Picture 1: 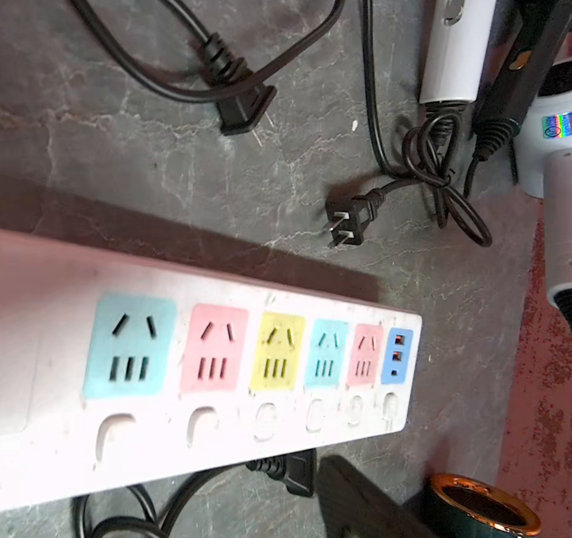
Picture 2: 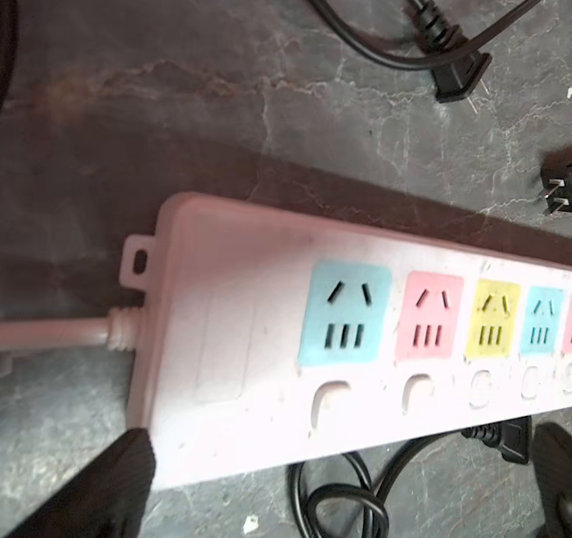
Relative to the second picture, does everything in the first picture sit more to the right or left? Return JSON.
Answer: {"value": "left"}
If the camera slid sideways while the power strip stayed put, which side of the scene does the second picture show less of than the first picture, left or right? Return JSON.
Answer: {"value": "right"}
